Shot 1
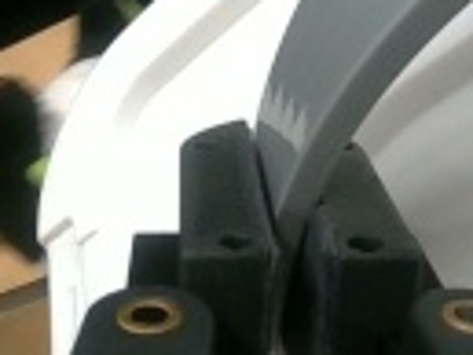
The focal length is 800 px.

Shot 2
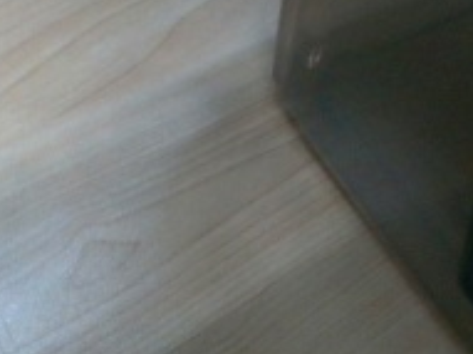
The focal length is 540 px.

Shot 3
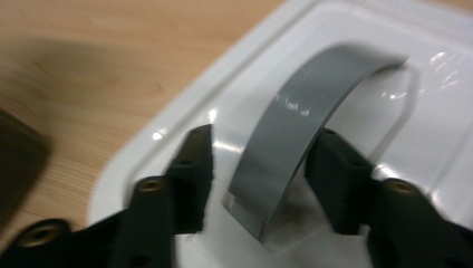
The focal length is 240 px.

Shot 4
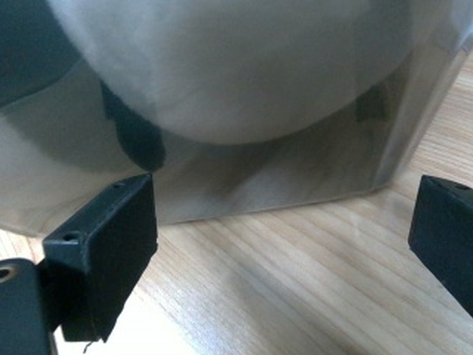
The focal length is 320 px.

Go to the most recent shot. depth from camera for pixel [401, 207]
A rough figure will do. The camera is separated from pixel [401, 207] by 13 centimetres.
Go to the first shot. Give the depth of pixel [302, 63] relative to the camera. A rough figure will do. From where the picture was taken, pixel [302, 63] is about 9 centimetres away.
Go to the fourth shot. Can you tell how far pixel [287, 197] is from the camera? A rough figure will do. The distance between the lens and pixel [287, 197] is 13 centimetres.
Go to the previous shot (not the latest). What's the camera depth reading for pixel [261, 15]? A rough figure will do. Measured from the camera, pixel [261, 15] is 19 centimetres away.
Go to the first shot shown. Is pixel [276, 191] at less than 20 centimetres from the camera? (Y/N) Y
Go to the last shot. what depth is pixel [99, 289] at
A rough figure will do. Pixel [99, 289] is at a depth of 7 centimetres.
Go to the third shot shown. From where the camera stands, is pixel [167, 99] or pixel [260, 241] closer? Comparing how far pixel [167, 99] and pixel [260, 241] are from the camera, the nearer is pixel [260, 241].
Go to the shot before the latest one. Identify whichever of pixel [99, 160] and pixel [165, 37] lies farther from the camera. Looking at pixel [99, 160] and pixel [165, 37], the one further back is pixel [165, 37].
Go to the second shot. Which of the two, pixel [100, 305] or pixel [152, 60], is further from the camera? Of pixel [100, 305] and pixel [152, 60], the camera is farther from pixel [152, 60].
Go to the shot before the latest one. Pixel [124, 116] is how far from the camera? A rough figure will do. Pixel [124, 116] sits 16 centimetres from the camera.
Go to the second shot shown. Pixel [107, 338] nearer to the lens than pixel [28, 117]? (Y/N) Y
